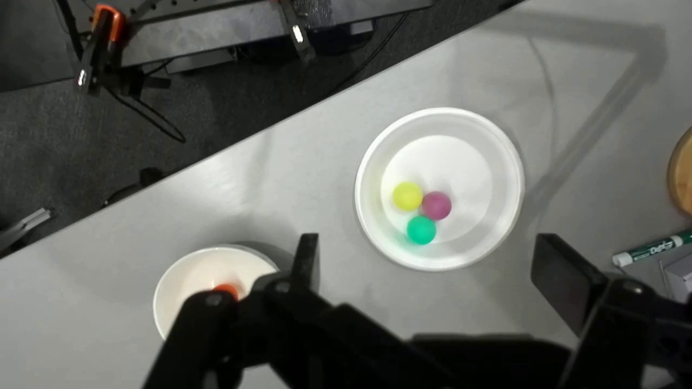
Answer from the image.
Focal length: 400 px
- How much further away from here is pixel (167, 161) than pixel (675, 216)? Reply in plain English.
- About 0.734 m further away.
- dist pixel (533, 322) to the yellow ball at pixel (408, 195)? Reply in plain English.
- Close to 0.293 m.
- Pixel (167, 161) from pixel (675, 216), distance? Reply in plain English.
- Close to 1.300 m.
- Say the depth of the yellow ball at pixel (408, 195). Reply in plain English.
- The yellow ball at pixel (408, 195) sits about 0.515 m away.
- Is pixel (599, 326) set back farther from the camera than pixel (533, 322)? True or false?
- false
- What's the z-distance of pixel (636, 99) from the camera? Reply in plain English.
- 0.529 m or so.
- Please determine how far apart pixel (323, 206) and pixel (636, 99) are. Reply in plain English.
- Straight line: 0.443 m.
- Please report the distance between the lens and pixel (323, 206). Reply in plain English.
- 0.552 m or so.
